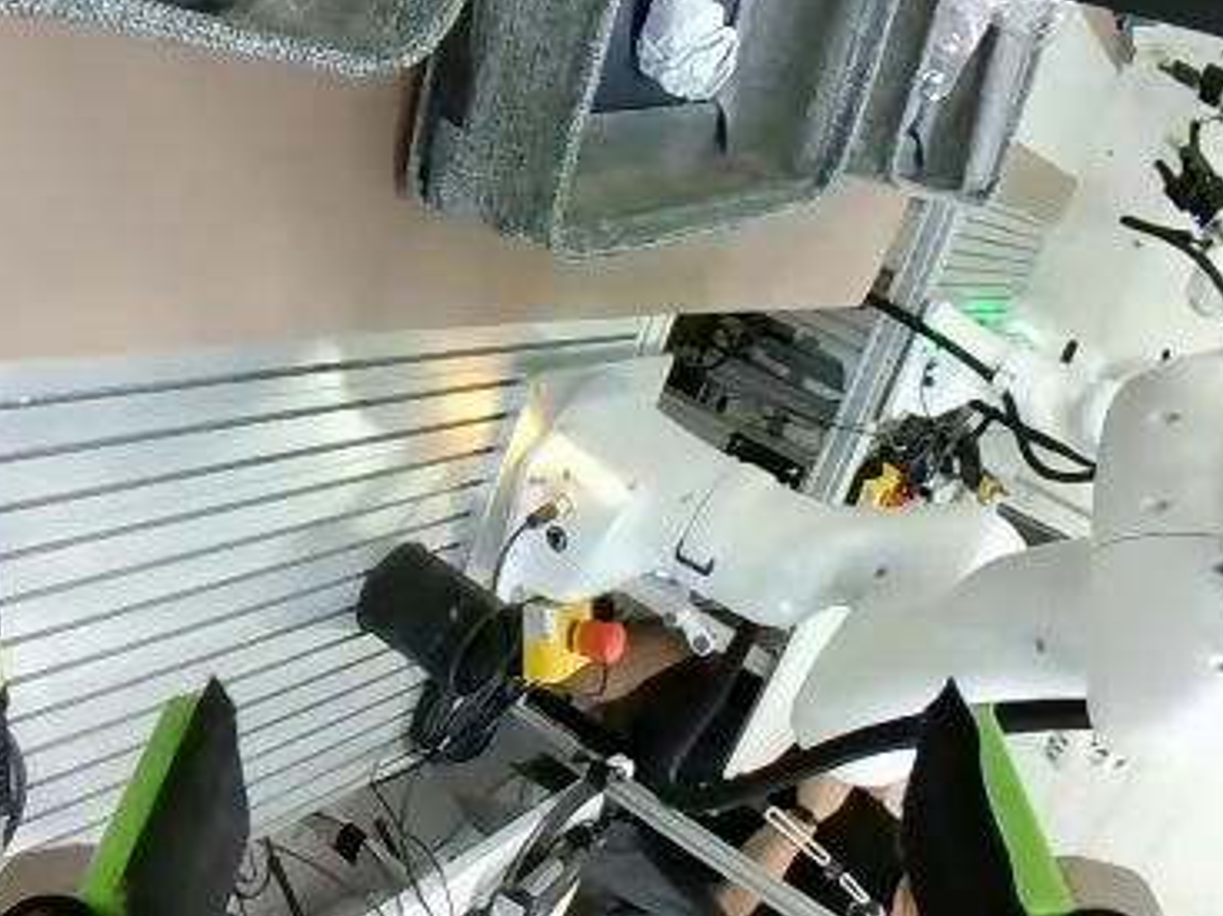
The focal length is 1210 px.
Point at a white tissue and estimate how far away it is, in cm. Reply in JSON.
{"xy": [688, 41], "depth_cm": 55.0}
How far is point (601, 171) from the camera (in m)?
0.596
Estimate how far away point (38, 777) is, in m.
0.693
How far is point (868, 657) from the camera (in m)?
0.826
